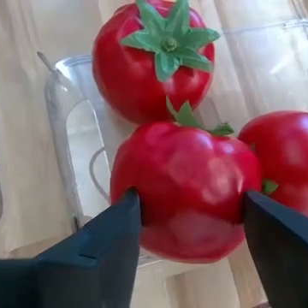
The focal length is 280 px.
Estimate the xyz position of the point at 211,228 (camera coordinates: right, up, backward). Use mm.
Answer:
(20, -26, -97)

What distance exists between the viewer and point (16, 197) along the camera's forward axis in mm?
179

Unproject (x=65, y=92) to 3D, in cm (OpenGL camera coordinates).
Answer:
(-6.0, 4.2, -19.3)

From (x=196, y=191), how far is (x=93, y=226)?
0.121 feet

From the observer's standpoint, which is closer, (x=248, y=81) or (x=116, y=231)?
(x=116, y=231)

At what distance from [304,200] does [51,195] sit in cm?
14.6

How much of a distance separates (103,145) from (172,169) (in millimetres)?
101

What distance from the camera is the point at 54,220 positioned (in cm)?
17.8

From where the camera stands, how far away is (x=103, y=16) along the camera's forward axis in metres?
0.205

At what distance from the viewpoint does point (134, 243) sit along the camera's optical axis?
86mm

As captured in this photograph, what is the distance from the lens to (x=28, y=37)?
19.8cm

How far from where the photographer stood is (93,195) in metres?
0.182

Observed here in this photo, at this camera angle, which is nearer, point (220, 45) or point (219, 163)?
point (219, 163)

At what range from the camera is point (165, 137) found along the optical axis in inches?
4.07

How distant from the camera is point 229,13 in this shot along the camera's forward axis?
0.705ft

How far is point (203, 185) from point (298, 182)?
0.057 meters
